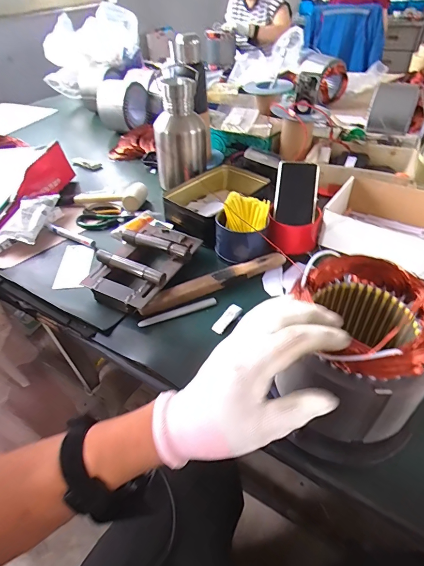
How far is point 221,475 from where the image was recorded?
0.61m

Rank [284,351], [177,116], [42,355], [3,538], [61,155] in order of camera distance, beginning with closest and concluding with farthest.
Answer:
[284,351] < [3,538] < [177,116] < [61,155] < [42,355]

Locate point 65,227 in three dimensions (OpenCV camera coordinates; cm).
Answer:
(-33.6, -12.6, 76.6)

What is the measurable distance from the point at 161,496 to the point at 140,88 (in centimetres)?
121.2

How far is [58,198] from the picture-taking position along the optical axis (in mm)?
820

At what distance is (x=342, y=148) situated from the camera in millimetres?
918

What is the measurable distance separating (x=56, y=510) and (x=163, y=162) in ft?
2.47

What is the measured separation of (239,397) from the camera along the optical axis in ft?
0.81

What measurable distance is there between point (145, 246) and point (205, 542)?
50.0cm

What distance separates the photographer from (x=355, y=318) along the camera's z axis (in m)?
0.40

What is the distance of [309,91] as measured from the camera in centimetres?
84.8

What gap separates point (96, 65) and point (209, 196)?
1034mm

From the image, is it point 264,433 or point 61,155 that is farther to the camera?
point 61,155

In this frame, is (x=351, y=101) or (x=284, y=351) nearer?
(x=284, y=351)

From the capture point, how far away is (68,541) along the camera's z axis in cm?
96.2

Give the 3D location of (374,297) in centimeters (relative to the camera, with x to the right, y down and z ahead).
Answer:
(18.4, 1.7, 37.9)

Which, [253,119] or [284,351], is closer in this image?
[284,351]

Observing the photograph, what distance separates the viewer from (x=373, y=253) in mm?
614

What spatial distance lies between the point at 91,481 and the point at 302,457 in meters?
0.24

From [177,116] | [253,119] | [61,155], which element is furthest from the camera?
[253,119]

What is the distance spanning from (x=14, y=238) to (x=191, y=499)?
61.2cm

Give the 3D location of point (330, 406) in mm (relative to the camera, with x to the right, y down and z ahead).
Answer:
(89, 93, 253)

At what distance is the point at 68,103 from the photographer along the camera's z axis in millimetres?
1518
